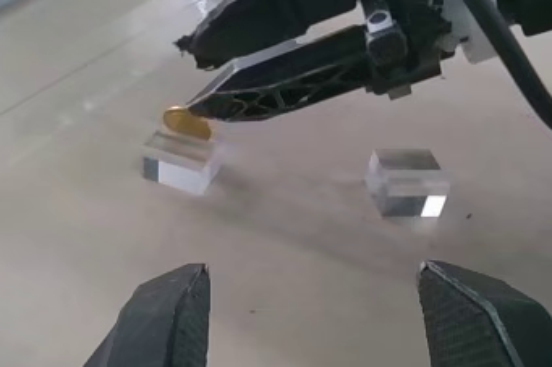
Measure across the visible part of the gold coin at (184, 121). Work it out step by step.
Real size: about 2.3 cm
Opposite edges: (164, 114), (211, 130)
Size in pixels = sqrt((211 - 164)^2 + (130 - 114)^2) = 50 px
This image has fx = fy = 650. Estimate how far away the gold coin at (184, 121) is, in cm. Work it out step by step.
Depth = focal length * real size / size in pixels = 650 * 2.3 / 50 = 29.9 cm
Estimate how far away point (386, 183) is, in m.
0.28
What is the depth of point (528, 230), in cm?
29.2
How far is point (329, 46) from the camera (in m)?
0.24
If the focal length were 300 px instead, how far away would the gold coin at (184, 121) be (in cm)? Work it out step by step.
Depth = focal length * real size / size in pixels = 300 * 2.3 / 50 = 13.8 cm
